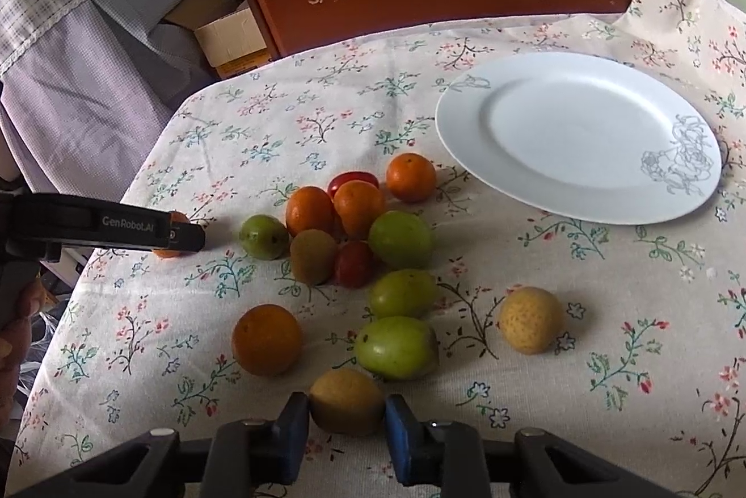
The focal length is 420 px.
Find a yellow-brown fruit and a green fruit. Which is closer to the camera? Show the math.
Yellow-brown fruit: pixel (346, 400), depth ≈ 13.7 cm
Green fruit: pixel (396, 347), depth ≈ 16.8 cm
Compare the depths: 13.7 < 16.8
Closer: yellow-brown fruit
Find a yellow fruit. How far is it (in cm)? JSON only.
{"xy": [530, 319], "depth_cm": 15.8}
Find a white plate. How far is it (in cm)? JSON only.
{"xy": [577, 135], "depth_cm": 23.5}
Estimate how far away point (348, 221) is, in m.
0.23
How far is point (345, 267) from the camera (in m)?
0.21
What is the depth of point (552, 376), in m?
0.16
